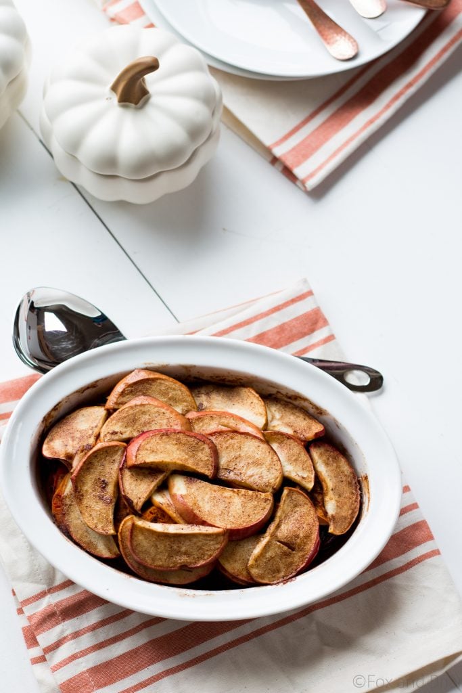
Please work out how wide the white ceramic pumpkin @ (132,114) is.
12.1 cm
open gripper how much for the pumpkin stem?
2.1 cm
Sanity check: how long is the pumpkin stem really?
3.7 cm
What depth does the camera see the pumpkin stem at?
70.7 cm
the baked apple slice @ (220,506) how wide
2.3 cm
